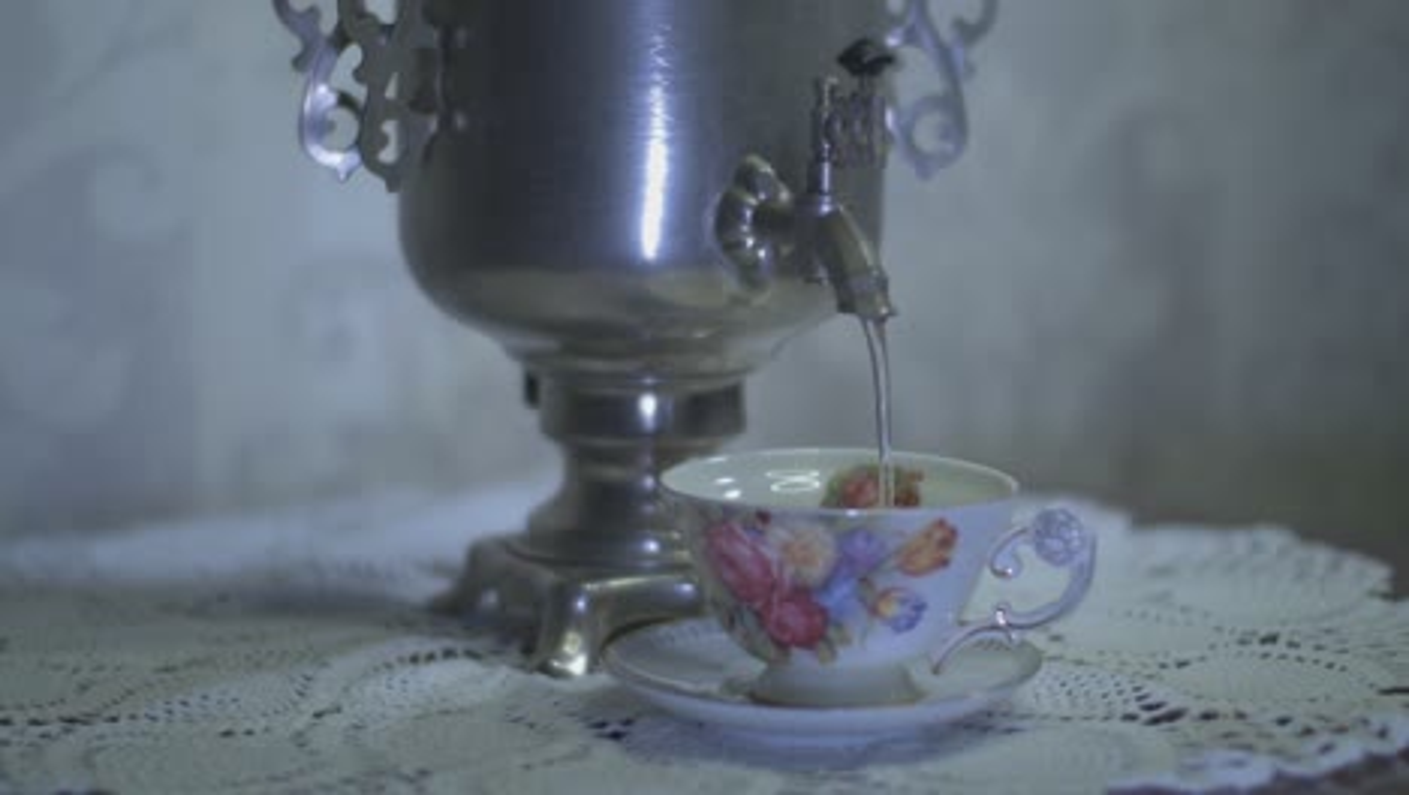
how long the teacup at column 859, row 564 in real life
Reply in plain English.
It's 12.2 cm long.
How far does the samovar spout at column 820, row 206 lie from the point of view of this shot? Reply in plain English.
Its depth is about 89.2 cm.
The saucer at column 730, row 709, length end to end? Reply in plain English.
Somewhere around 13.5 cm.
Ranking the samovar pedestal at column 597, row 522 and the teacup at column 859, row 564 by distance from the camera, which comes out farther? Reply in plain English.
It's the samovar pedestal.
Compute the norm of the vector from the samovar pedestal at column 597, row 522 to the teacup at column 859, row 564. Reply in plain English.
Roughly 18.3 cm in a straight line.
